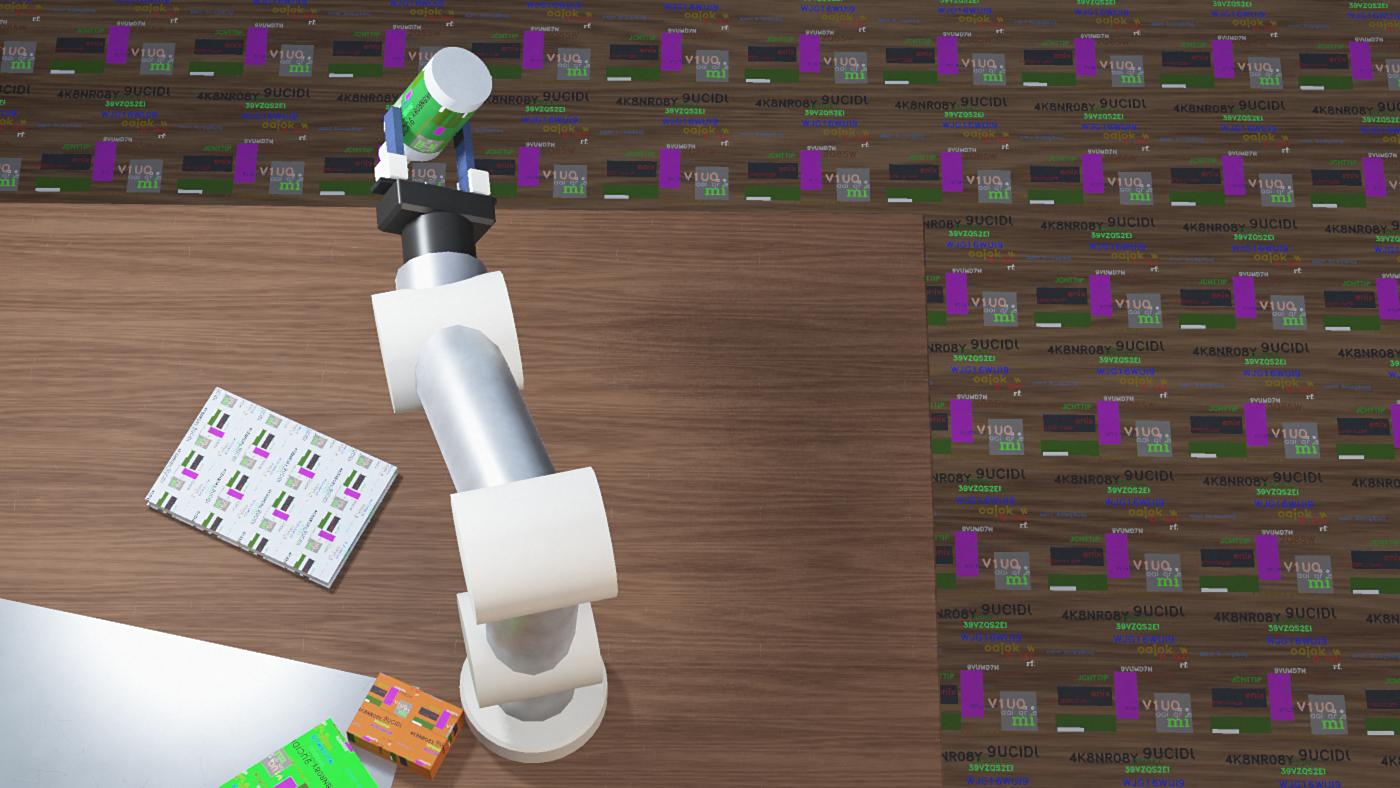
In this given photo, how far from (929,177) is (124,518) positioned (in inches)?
65.19

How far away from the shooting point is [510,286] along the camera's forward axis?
10.658 ft

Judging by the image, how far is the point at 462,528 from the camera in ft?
8.191

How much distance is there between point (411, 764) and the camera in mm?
2970

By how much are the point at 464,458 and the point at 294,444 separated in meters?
0.574

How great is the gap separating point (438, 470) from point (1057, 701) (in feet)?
3.955

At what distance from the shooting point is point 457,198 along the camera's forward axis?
9.326ft

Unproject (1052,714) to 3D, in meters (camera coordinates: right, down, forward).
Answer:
(0.459, 0.417, 4.037)

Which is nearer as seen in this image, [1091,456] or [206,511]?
[206,511]

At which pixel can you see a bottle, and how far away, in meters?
(441, 102), 2.836 meters

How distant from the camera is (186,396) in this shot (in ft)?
10.436

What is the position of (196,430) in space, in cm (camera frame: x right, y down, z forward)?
(-51.1, 3.7, 314.7)

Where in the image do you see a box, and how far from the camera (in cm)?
[405, 726], 298.1 cm

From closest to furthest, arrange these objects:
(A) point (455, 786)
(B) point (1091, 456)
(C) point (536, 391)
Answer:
1. (A) point (455, 786)
2. (C) point (536, 391)
3. (B) point (1091, 456)

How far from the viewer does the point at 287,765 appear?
9.772 feet

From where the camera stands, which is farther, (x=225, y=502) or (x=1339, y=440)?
(x=1339, y=440)

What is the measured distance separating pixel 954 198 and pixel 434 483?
147.1 cm

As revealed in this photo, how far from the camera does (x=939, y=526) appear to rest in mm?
4165

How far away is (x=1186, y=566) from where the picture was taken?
163.04 inches
